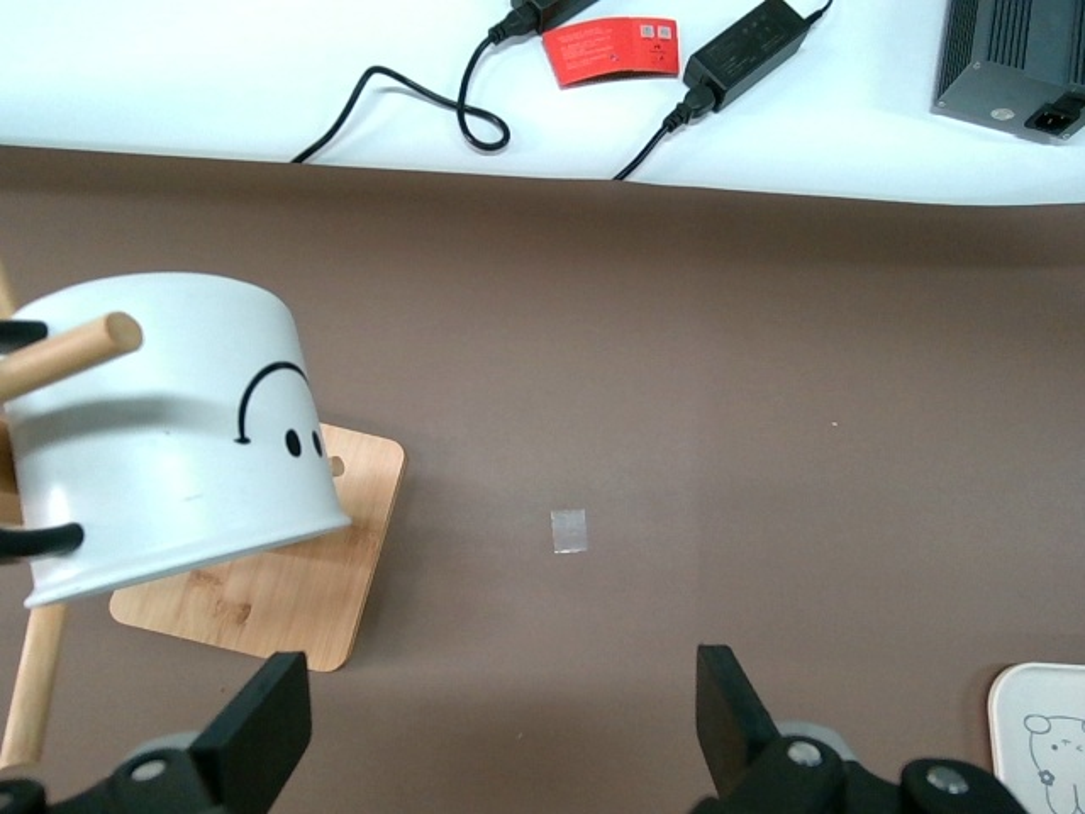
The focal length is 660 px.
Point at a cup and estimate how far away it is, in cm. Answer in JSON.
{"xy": [182, 450], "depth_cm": 18.5}
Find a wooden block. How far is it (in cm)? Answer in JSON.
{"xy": [292, 597], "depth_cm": 43.6}
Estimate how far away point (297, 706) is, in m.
0.143
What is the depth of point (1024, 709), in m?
0.449
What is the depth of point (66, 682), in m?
0.426
